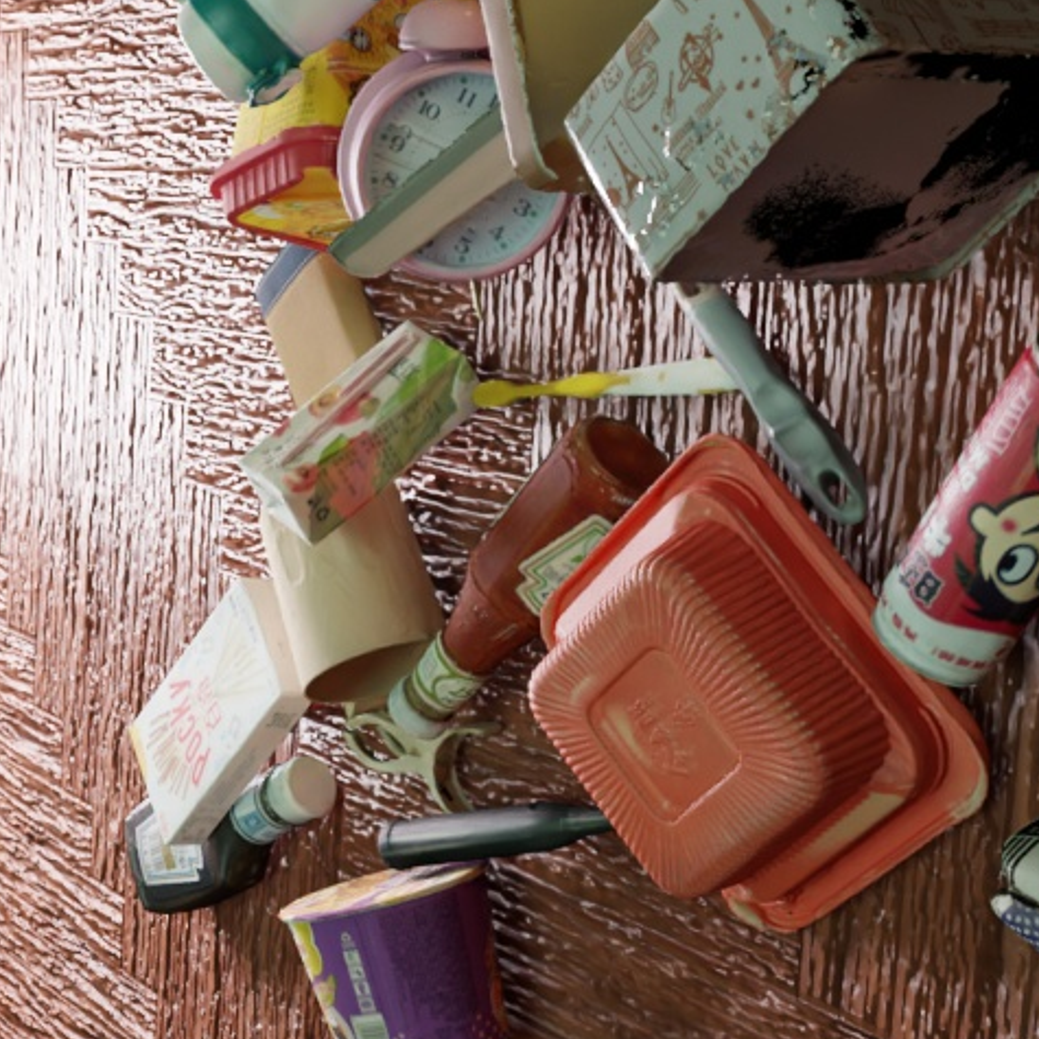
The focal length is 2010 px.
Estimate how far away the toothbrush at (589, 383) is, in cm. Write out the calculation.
Edges: (473, 397), (728, 373)
Physical span parallel to the image plane ≈ 12.2 cm
Span in pixels = √((728 − 473)² + (397 − 373)²) = 256 px
Depth = focal length × physical span ÷ span in pixels = 2010 × 12.2 ÷ 256 = 95.8 cm
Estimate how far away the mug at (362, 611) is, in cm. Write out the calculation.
Edges: (270, 513), (321, 704)
Physical span parallel to the image plane ≈ 10.7 cm
Span in pixels = √((321 − 270)² + (704 − 513)²) = 198 px
Depth = focal length × physical span ÷ span in pixels = 2010 × 10.7 ÷ 198 = 108.6 cm
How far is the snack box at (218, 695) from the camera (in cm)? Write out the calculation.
Edges: (265, 580), (166, 843)
Physical span parallel to the image plane ≈ 16.4 cm
Span in pixels = √((265 − 166)² + (843 − 580)²) = 281 px
Depth = focal length × physical span ÷ span in pixels = 2010 × 16.4 ÷ 281 = 117.3 cm
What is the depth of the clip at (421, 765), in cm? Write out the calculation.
Edges: (349, 714), (494, 732)
Physical span parallel to the image plane ≈ 7.8 cm
Span in pixels = √((494 − 349)² + (732 − 714)²) = 146 px
Depth = focal length × physical span ÷ span in pixels = 2010 × 7.8 ÷ 146 = 107.4 cm
